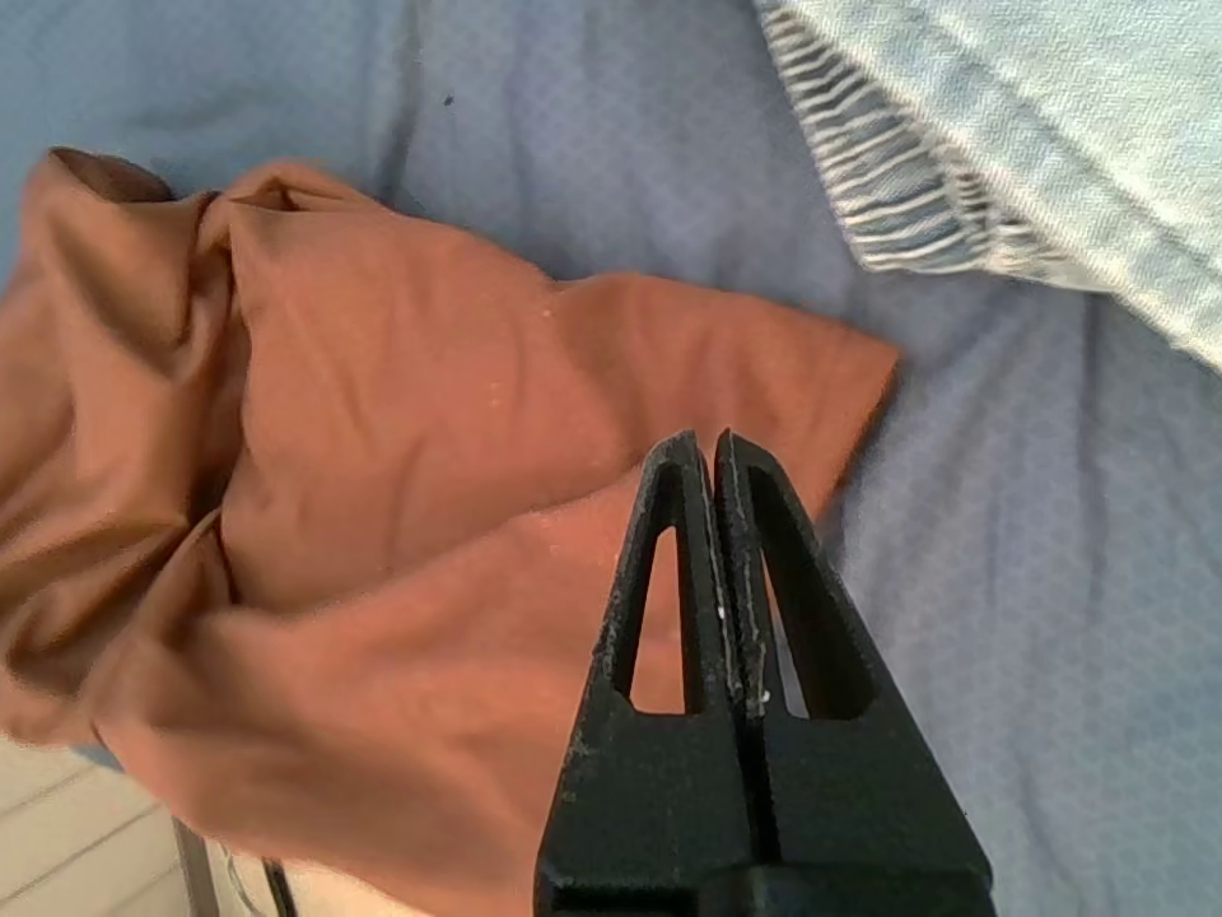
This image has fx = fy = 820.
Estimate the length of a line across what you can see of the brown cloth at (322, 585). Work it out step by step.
Actual span: about 22.7 cm
Opposite edges: (244, 848), (431, 223)
Span in the image = sqrt((431 - 244)^2 + (848 - 223)^2) = 652 px
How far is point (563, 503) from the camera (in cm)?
26.5
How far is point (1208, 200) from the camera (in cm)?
18.2
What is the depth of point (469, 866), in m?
0.290
